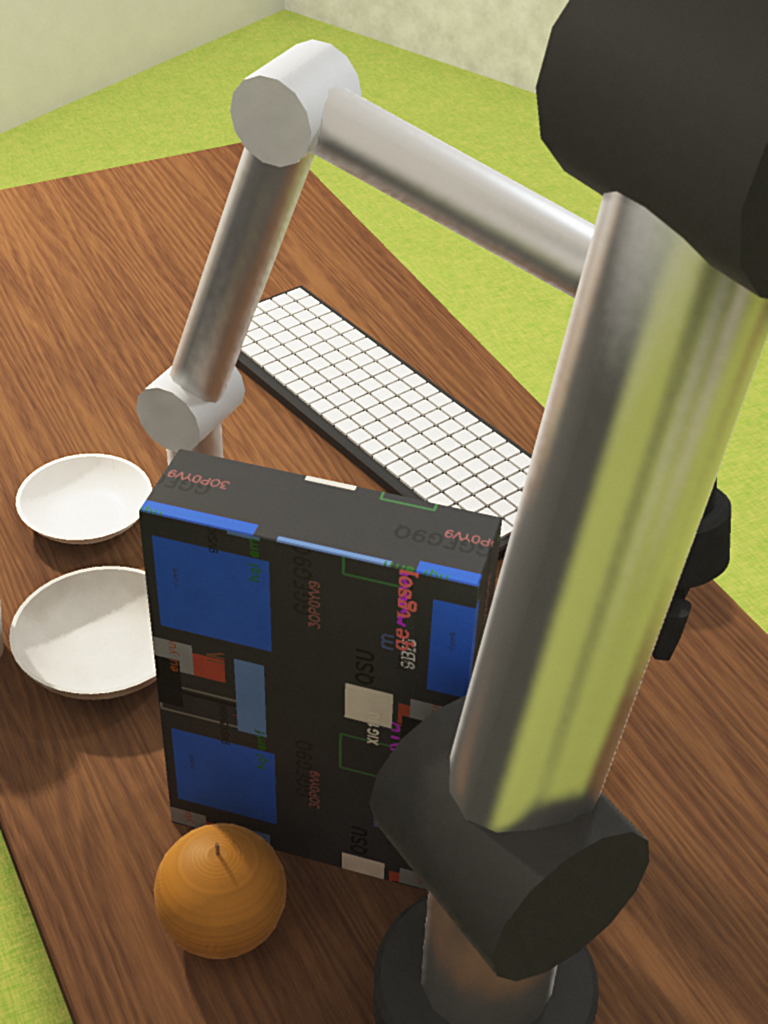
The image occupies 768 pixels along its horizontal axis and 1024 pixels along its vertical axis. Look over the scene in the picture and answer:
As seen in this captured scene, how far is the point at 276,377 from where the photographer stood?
135.5 cm

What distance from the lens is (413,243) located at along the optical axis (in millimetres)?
3227

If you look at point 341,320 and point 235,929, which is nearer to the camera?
point 235,929

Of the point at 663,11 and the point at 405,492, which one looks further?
the point at 405,492

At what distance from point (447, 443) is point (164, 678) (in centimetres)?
47.6

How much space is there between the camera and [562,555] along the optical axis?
619 millimetres

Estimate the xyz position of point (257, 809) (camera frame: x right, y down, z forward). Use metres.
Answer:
(-0.084, 0.197, 0.940)

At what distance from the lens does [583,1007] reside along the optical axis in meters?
0.844

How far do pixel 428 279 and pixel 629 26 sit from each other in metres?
2.620

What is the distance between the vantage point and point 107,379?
1372 mm

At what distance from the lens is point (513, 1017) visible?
2.683 feet

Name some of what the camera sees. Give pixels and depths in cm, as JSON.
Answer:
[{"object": "box", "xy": [304, 645], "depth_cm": 82.5}, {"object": "keyboard", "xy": [381, 410], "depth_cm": 131.9}]

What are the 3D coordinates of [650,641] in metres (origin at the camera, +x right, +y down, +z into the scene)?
(0.123, 0.060, 0.653)

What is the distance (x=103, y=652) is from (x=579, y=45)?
2.279 ft

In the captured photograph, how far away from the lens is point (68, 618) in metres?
1.112

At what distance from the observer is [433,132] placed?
3658mm

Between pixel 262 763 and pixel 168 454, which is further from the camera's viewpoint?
pixel 168 454
